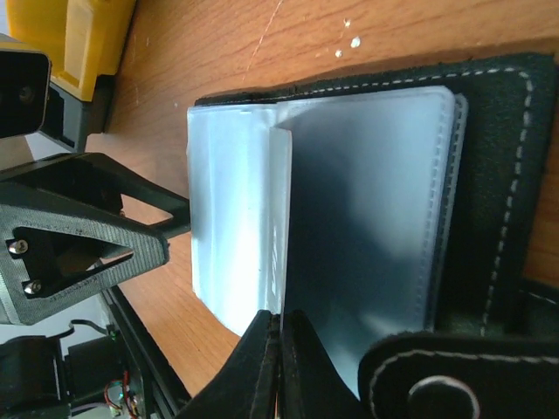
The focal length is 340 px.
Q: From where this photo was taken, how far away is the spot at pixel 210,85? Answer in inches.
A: 6.7 in
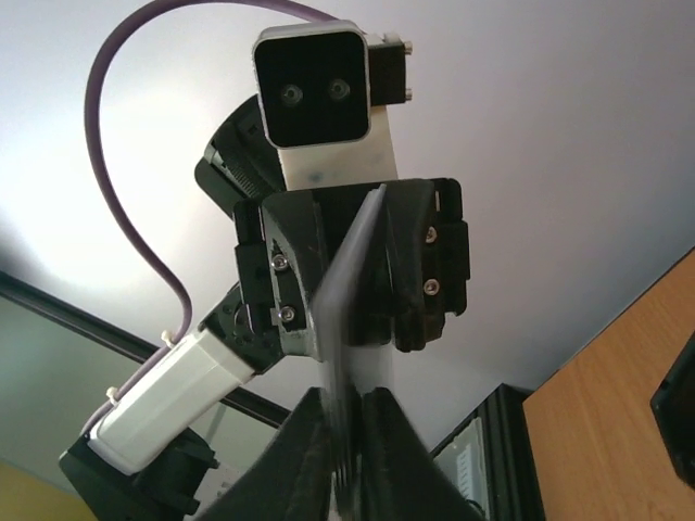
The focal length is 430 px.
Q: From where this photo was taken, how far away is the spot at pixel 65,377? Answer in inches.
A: 38.6 in
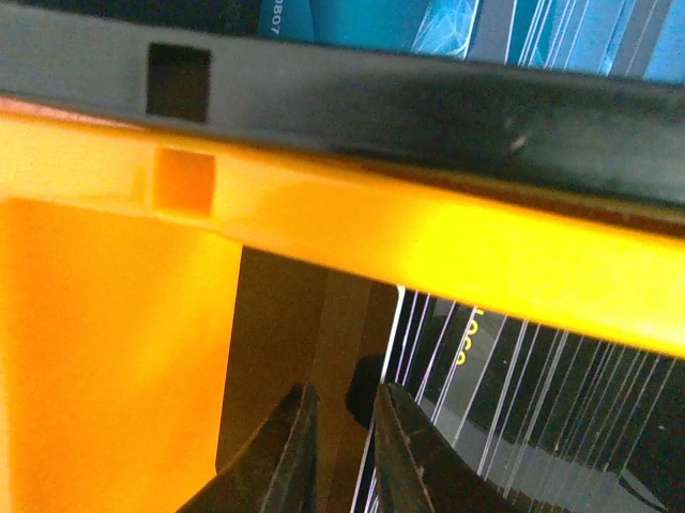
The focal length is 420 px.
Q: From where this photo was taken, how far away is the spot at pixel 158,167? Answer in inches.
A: 1.7 in
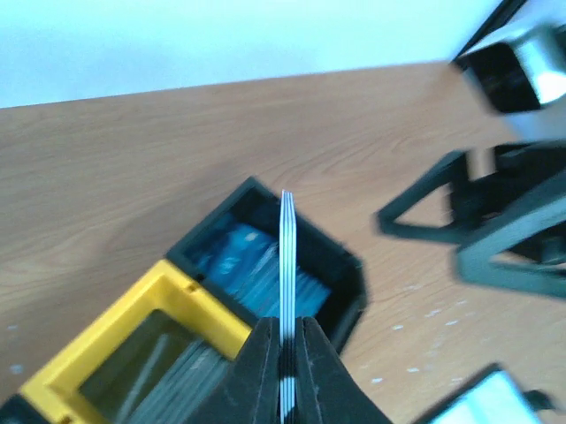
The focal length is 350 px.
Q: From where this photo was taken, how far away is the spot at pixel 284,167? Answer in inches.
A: 18.6 in
